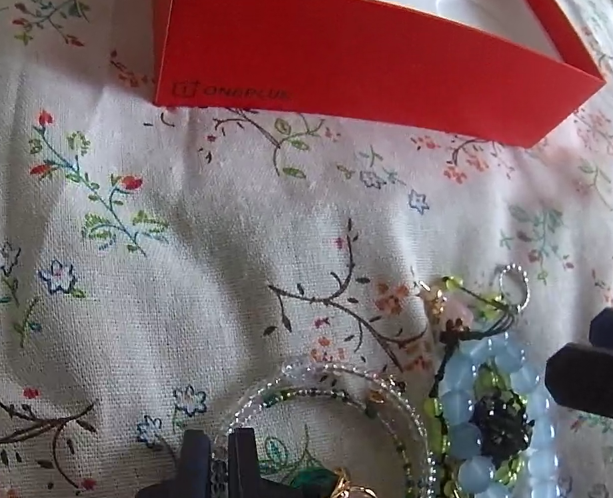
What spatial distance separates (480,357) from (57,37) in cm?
18.7

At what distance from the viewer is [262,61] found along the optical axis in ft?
0.495

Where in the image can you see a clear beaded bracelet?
[385,393]

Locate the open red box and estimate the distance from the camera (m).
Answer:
(359, 40), 0.149 m

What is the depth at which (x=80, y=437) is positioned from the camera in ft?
0.341

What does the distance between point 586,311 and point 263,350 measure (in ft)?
0.481

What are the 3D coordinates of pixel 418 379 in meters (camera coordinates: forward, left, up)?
(0.149, -0.036, -0.040)

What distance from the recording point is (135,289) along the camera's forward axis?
125mm

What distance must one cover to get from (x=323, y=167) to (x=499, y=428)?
10.6 centimetres

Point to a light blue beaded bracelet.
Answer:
(502, 461)

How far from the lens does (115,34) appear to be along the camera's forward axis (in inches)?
6.51

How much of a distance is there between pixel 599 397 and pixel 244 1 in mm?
148

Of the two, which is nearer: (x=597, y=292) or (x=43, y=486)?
(x=43, y=486)

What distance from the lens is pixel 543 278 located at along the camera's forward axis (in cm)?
18.8

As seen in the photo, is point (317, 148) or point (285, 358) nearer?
point (285, 358)

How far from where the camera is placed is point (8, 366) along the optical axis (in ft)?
0.342

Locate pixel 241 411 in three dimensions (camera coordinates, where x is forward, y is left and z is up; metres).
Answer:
(0.127, 0.017, -0.044)

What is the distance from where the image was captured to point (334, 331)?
14.6cm

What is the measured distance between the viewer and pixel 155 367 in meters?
0.121

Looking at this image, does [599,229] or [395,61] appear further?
[599,229]
